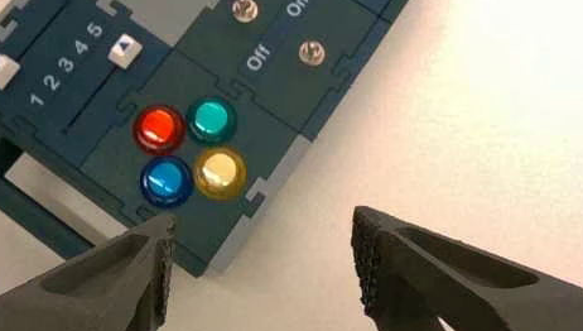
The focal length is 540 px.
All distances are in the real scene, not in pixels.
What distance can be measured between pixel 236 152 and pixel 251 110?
0.094ft

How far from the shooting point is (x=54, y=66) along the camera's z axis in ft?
1.066

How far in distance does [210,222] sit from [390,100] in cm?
19.8

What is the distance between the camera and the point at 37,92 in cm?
32.0

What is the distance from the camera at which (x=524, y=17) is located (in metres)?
0.470

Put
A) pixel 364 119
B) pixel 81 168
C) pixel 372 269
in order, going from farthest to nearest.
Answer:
pixel 364 119 > pixel 81 168 > pixel 372 269

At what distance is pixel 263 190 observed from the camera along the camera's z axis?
0.326 metres

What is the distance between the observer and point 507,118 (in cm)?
45.1

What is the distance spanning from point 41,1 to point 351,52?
207 millimetres

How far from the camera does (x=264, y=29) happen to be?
1.137 feet

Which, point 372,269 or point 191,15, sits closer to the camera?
point 372,269

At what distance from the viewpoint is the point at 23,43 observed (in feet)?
1.064

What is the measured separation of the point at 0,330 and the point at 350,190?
1.188ft

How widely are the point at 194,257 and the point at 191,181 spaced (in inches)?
1.75

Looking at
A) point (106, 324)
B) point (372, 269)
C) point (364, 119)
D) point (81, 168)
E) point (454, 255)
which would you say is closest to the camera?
point (106, 324)

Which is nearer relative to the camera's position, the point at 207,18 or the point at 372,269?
the point at 372,269

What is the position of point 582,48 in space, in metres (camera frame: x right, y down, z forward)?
(0.242, -0.099, 0.471)

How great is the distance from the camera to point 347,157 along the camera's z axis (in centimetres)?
42.9

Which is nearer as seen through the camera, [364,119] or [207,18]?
[207,18]

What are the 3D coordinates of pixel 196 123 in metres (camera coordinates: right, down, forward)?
(-0.058, -0.026, 0.322)

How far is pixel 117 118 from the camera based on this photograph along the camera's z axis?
12.76 inches

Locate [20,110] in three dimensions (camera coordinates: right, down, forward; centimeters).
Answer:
(-16.9, -3.4, 31.7)

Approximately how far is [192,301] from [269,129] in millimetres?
149
